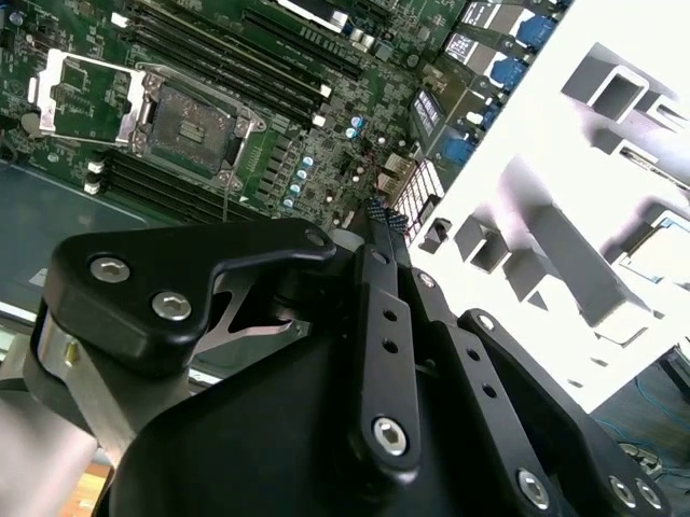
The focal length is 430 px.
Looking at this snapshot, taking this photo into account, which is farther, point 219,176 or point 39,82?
point 219,176

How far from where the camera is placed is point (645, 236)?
1.232 feet

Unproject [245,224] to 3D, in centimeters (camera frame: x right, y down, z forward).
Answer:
(-2.4, -0.8, 10.5)

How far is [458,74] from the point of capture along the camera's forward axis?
0.233 m

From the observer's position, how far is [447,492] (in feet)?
0.220

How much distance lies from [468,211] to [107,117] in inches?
11.45

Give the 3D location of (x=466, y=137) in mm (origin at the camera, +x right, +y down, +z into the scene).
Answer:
(62, -60, 215)

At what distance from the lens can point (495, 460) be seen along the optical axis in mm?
66

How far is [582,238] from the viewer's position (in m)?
0.326

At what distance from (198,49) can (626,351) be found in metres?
0.517

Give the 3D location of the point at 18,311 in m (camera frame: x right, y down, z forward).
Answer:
(-0.189, 0.032, 0.246)

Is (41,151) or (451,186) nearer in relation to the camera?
(451,186)

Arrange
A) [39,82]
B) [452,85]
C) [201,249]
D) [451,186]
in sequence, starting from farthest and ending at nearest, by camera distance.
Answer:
[39,82]
[452,85]
[451,186]
[201,249]

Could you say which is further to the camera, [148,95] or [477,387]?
[148,95]

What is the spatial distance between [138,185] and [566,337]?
45.4cm

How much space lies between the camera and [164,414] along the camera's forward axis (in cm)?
6.1

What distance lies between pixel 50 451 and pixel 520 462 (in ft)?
1.472

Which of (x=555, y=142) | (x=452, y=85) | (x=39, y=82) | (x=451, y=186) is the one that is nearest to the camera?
(x=451, y=186)

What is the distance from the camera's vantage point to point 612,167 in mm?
355

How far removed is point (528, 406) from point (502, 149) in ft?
0.399

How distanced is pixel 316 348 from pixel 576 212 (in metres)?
0.367

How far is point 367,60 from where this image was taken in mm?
305

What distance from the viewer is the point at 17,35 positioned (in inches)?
11.97
